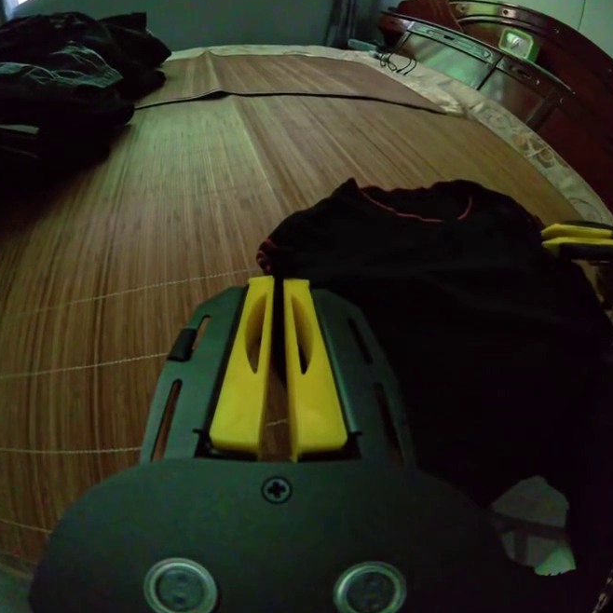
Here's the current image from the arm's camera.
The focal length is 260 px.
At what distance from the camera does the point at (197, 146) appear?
12.1 inches
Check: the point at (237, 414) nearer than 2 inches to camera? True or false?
False
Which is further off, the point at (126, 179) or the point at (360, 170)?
The point at (360, 170)
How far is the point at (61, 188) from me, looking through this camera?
9.1 inches
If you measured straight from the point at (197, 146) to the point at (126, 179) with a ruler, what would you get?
4.5 inches
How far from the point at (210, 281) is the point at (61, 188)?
11.4 inches
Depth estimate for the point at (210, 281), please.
8.1 inches
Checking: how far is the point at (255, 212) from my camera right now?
10.1 inches
